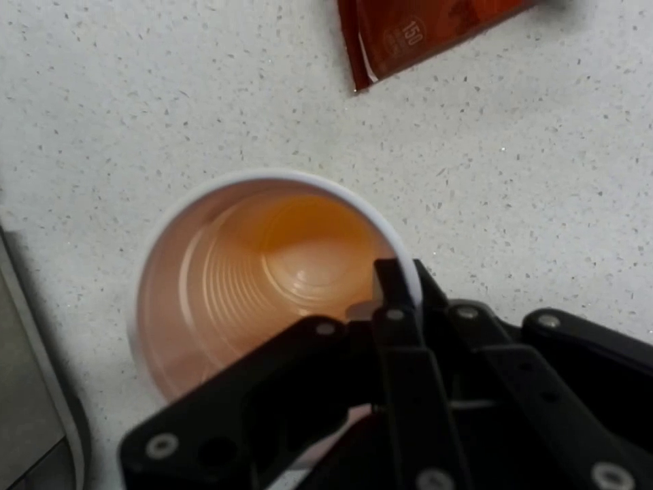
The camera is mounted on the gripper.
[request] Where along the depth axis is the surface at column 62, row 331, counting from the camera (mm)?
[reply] 297
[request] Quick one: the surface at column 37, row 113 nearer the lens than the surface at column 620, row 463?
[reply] no
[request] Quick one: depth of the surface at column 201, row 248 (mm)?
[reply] 199
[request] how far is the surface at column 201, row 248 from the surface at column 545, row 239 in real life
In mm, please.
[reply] 191
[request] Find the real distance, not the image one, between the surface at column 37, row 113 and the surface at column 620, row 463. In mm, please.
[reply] 308
